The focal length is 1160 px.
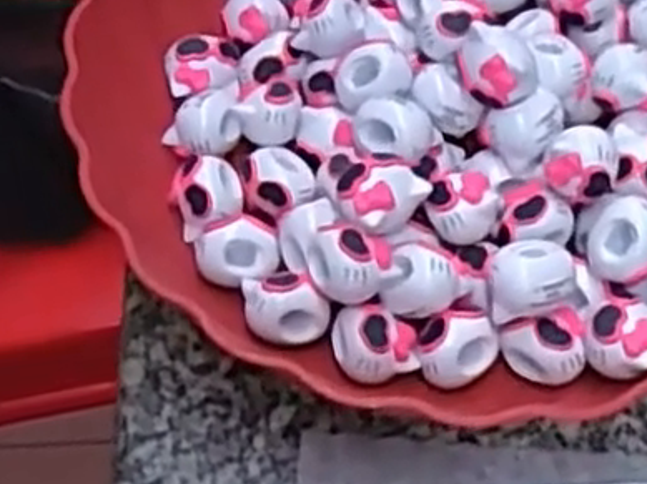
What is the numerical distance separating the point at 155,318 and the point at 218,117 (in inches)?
2.75

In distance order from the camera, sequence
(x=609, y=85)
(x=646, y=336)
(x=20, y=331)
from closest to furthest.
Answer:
1. (x=646, y=336)
2. (x=609, y=85)
3. (x=20, y=331)

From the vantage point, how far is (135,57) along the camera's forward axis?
395mm

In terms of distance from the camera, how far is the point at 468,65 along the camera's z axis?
0.361 meters

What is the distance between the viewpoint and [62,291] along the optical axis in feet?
2.225

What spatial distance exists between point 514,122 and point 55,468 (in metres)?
0.913

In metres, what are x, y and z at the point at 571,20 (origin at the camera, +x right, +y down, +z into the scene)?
(0.087, -0.077, 0.401)

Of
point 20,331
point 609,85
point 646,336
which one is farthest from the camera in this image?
point 20,331

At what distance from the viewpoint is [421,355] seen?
34.1cm

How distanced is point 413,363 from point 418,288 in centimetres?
2.2

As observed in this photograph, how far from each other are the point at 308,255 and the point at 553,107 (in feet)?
0.294

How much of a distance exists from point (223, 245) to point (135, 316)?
0.040 m

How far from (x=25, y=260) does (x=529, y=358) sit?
42.1 centimetres

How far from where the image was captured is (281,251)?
36.2cm

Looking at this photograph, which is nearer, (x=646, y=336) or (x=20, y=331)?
(x=646, y=336)

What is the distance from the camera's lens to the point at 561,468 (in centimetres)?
34.5

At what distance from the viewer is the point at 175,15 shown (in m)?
0.409

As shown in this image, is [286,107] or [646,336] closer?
[646,336]

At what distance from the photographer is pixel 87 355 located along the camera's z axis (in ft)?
2.233

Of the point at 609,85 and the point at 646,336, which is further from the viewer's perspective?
the point at 609,85

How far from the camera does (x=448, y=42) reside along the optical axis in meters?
0.376

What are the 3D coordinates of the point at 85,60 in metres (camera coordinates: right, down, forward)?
(-0.077, -0.059, 0.371)

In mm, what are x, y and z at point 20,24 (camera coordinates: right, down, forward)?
(-175, -126, 660)
